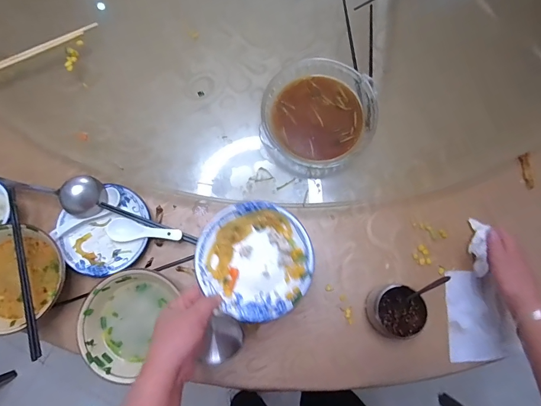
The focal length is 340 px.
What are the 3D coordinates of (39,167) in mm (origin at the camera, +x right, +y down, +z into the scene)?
(-406, -62, 600)

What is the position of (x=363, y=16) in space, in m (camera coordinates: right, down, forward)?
(0.175, -0.351, 0.643)

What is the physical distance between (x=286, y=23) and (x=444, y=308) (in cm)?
62.4

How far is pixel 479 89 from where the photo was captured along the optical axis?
0.76 metres

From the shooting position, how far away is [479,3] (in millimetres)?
700

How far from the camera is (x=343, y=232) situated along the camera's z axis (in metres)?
0.61

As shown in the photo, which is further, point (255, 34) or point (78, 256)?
point (255, 34)

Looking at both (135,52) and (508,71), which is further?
(508,71)

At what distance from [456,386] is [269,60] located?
1221mm

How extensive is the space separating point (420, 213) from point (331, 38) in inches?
15.08

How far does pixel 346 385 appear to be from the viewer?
544 millimetres

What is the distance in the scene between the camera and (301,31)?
2.297ft

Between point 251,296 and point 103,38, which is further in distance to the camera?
point 103,38

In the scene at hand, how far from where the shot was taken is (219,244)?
18.19 inches

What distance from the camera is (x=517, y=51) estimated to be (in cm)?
69.9

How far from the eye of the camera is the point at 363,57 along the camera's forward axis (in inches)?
25.42

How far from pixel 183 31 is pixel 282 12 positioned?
0.21 metres

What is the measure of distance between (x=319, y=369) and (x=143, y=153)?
473 mm

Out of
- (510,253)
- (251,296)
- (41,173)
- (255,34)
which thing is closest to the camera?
(251,296)

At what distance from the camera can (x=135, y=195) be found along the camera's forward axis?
1.960 ft

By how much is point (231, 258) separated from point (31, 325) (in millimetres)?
315

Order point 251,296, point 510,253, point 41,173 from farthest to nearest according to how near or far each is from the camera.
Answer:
point 41,173 > point 510,253 > point 251,296

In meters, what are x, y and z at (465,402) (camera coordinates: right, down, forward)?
(0.662, 0.678, 1.156)
